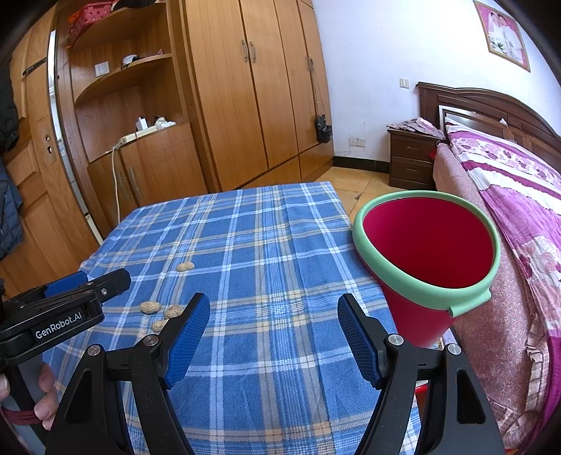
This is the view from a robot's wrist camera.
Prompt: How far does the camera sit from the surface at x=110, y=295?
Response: ~0.123 metres.

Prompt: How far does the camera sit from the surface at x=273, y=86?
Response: ~1.111 metres.

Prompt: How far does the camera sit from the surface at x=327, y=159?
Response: ~2.044 metres.

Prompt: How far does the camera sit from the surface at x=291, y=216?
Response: ~0.382 metres.

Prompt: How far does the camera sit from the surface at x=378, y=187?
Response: ~1.696 metres.

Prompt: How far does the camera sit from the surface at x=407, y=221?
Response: ~0.362 metres.

